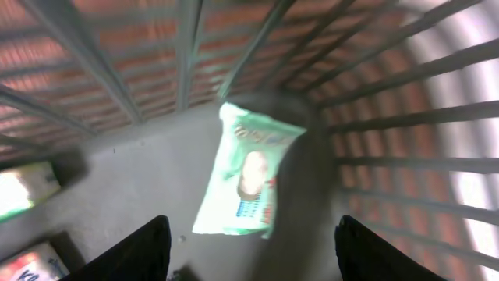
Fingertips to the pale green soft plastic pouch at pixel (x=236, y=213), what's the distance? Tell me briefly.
14.6cm, roughly.

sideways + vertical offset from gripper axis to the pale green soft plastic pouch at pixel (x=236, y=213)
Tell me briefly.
Shift 1.3cm left and 9.3cm down.

